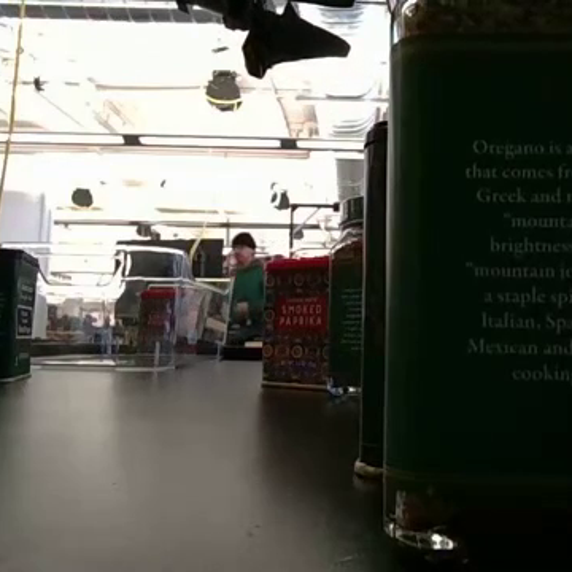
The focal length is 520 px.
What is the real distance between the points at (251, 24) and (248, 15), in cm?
1.1
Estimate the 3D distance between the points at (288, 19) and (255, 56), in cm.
4.4
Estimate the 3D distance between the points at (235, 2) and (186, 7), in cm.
4.3
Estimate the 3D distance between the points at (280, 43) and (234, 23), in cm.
4.3
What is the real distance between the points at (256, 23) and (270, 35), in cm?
1.6
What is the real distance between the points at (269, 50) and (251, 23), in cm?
2.5
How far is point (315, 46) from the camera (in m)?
0.461
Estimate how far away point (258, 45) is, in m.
0.473
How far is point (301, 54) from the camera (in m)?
0.467
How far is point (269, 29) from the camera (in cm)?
46.9
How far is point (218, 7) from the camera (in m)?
0.426
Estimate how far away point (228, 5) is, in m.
0.420
